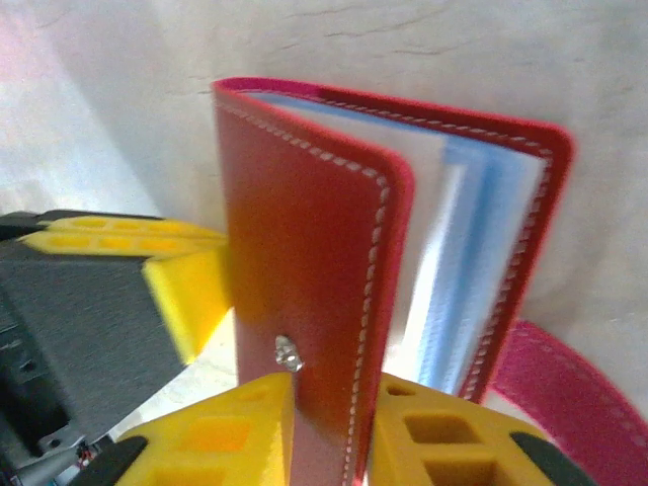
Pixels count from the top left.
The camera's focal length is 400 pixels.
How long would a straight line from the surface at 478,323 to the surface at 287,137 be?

57 mm

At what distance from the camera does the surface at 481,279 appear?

Close to 84 mm.

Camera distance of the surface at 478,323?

The surface at 478,323 sits about 87 mm away.

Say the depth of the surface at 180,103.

It's 136 mm away.

